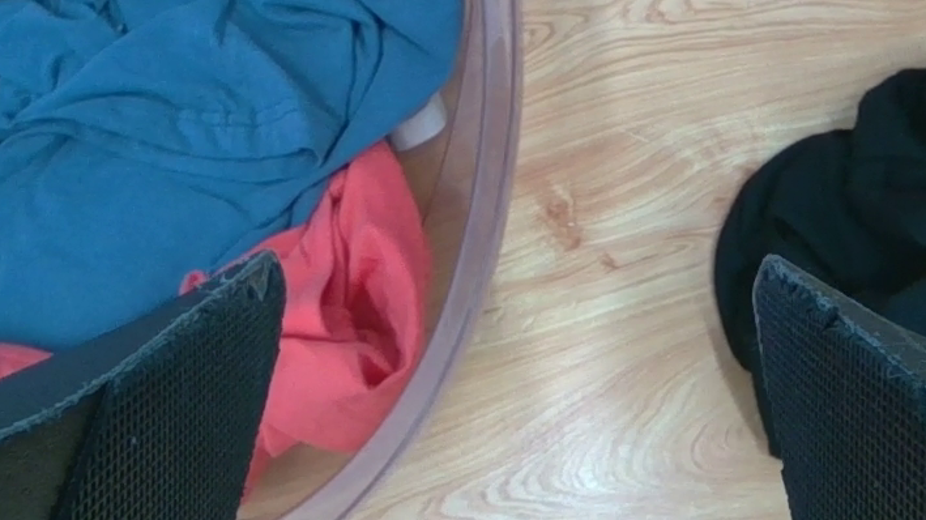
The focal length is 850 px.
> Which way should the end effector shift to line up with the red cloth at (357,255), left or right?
left
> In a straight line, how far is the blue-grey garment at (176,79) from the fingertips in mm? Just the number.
312
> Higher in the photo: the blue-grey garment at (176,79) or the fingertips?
the blue-grey garment at (176,79)
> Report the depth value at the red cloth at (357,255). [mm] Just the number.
355
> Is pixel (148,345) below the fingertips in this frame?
yes
